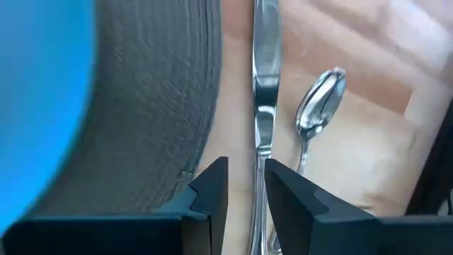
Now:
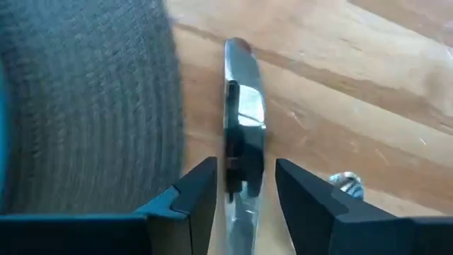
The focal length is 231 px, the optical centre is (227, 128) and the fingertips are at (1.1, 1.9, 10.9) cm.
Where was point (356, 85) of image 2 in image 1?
[335, 11]
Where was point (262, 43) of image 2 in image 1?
out of view
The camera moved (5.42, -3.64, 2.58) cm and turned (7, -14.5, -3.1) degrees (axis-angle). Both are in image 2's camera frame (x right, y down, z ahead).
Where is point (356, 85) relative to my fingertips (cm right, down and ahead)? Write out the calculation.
In image 1: (335, 11)
Lens distortion: small
With the camera's turn undone = (335, 11) rotated by (-7, 14.5, 3.1) degrees = (415, 36)
Shift in x = 415 - 356 = 59 px
Pixels from centre = 415 - 227 = 188 px
Depth = (focal length × move right - pixels from centre × move ahead) / shift = (231 × 5.42 - 188 × 2.58) / 59 = (1252.02 - 485.04) / 59 = 766.98 / 59 = 13.0 cm
Right of the camera ≈ 7.4 cm
Down from the camera ≈ -2.5 cm
Offset = (right, down, depth) - fingertips = (7.4, -2.5, 13.0) - (1.1, 1.9, 10.9) = (6.3, -4.4, 2.1) cm
Between the fingers? no
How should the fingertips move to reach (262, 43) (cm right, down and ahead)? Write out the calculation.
In image 1: out of view, so can't triangulate
Estimated depth ≈ 11.3 cm
Right of the camera = (x - centre x) × depth / focal length = (262 - 227) × 11.3 / 231 = 1.7 cm
Down from the camera = (y - centre y) × depth / focal length = (43 - 128) × 11.3 / 231 = -4.2 cm
Offset = (right, down, depth) - fingertips = (1.7, -4.2, 11.3) - (1.1, 1.9, 10.9) = (0.6, -6.1, 0.4) cm
Between the fingers? no
